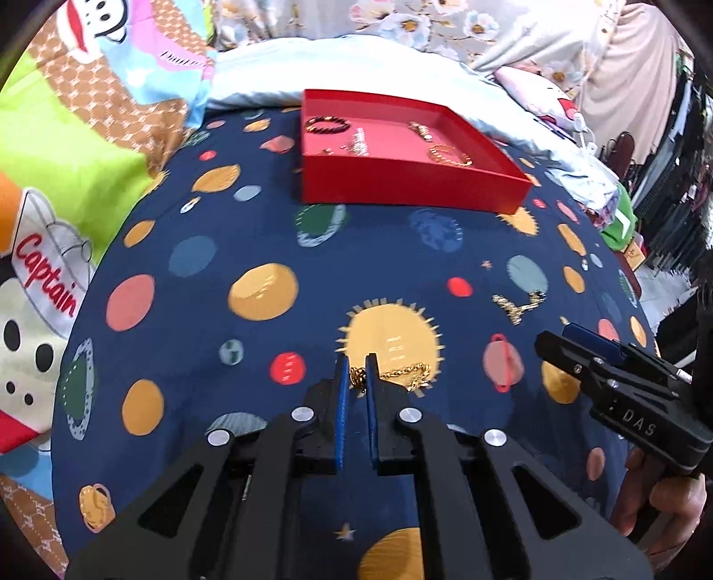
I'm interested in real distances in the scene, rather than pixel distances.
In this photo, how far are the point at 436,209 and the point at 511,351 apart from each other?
15.0 cm

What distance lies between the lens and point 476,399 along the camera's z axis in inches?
6.02

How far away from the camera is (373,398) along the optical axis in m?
0.088

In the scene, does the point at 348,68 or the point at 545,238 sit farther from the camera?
the point at 348,68

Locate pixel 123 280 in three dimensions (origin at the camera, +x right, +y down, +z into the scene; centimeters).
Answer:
(-18.5, -0.7, 15.9)

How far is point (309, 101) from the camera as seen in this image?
335mm

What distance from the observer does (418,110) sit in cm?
37.3

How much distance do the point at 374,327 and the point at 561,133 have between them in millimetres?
1191

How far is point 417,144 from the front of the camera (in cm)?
34.4

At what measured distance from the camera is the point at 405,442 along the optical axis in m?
0.070

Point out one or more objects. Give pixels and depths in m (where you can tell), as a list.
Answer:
- gold chain (403, 374)
- dark beaded bracelet (326, 124)
- navy planet-print bedspread (379, 249): 0.211 m
- gold bracelet (449, 153)

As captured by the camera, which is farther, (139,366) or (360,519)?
(139,366)

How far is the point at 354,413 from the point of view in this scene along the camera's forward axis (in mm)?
140

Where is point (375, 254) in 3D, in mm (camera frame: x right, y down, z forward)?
(15, -27, 208)

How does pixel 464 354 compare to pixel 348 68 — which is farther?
pixel 348 68

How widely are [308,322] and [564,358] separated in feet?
0.526

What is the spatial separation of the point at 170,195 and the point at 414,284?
252mm

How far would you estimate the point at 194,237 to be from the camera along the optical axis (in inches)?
7.60
